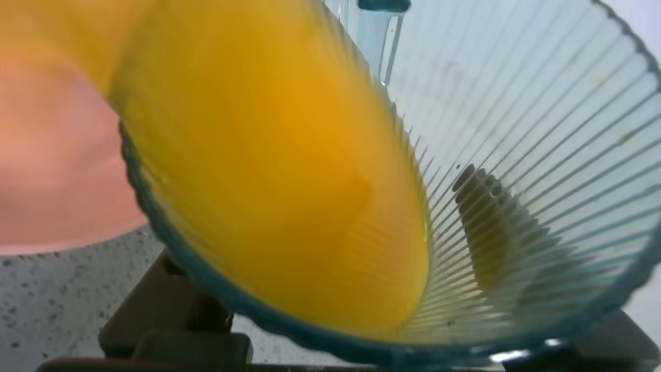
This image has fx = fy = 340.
- Estimate the distance from the camera to the bowl at pixel (x=52, y=177). Answer in centimetres. Use a full sentence.
- From where the picture was taken, the bowl at pixel (x=52, y=177) is about 14.4 centimetres away.
- Which has the larger depth value, pixel (x=66, y=336) or pixel (x=131, y=216)? Use a full sentence.
- Depth comparison of pixel (x=66, y=336) and pixel (x=131, y=216): the farther is pixel (x=66, y=336).
